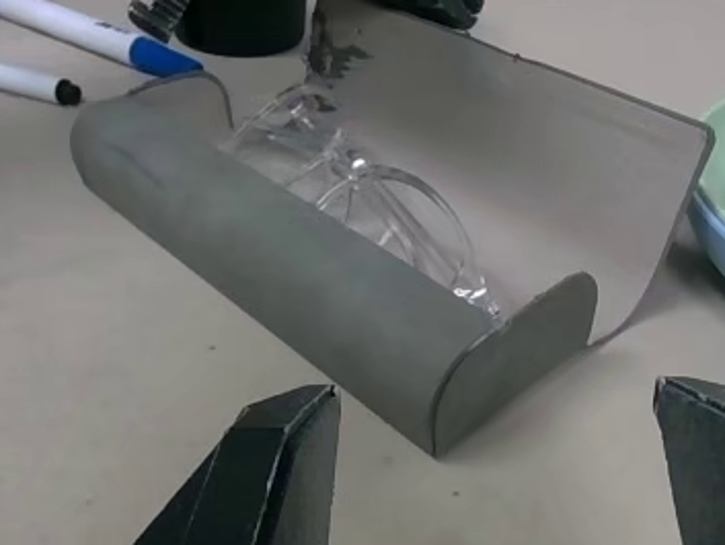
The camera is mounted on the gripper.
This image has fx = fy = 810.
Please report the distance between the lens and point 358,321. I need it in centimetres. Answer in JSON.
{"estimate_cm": 15.0}

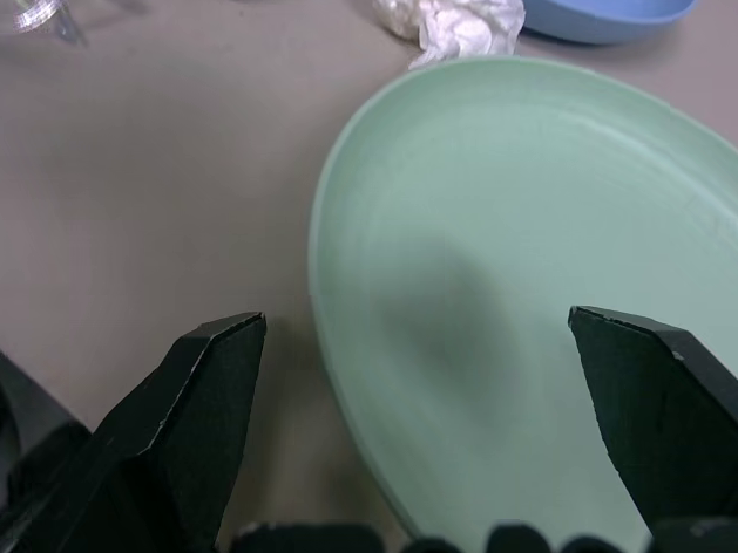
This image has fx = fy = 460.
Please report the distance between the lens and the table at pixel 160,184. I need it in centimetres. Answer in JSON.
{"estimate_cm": 12.5}

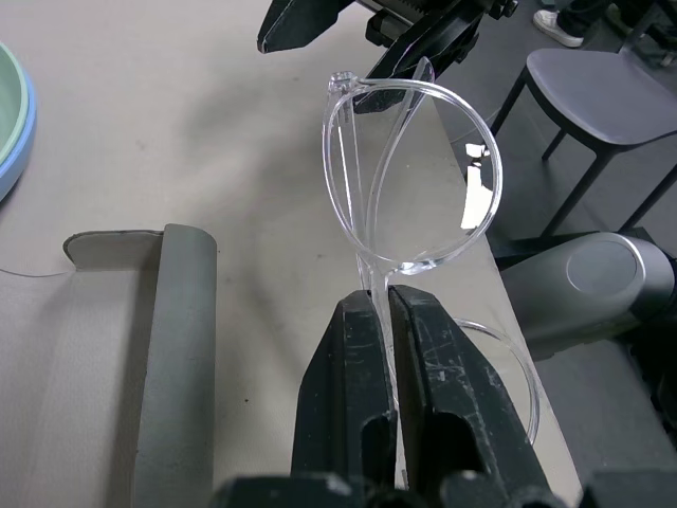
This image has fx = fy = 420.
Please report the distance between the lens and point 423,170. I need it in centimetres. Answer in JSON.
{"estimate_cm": 19.2}

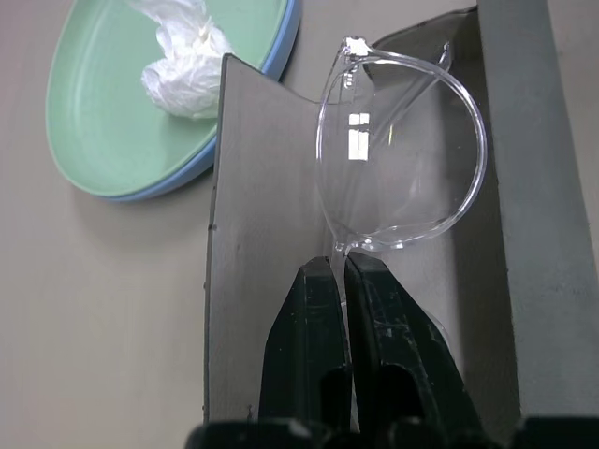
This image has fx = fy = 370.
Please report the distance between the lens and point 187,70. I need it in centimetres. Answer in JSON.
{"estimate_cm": 16.8}

